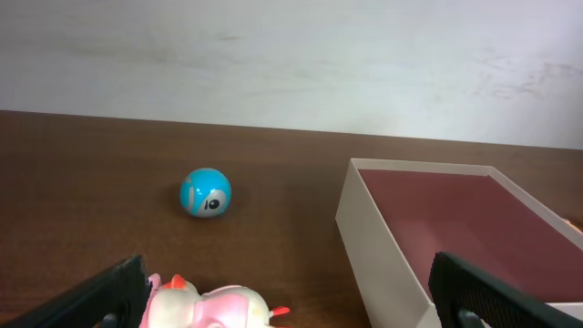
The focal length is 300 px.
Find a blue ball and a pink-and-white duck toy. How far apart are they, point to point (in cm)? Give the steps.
Blue ball: at (205, 188), depth ≈ 33.2 cm
Pink-and-white duck toy: at (230, 308), depth ≈ 21.0 cm
Offset in the image plane ≈ 9.3 cm
Depth offset = 33.2 - 21.0 = 12.2 cm
Straight-line distance = sqrt(offset in the image plane^2 + depth offset^2) = sqrt(9.3^2 + 12.2^2) = 15.3 cm
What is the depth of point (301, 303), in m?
0.278
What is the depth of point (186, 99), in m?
0.575
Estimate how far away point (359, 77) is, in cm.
59.4
